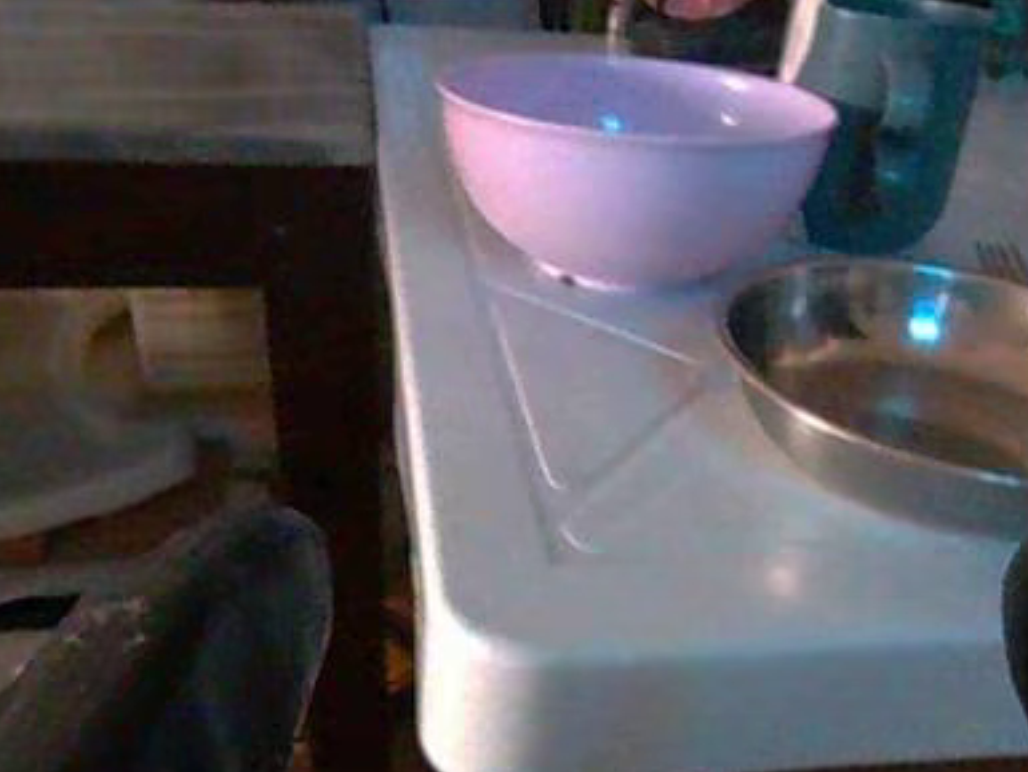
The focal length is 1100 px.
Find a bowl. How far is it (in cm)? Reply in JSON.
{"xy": [636, 174], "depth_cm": 33.7}
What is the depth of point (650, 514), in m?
0.283
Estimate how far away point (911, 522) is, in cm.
28.3
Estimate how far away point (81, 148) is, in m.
0.517
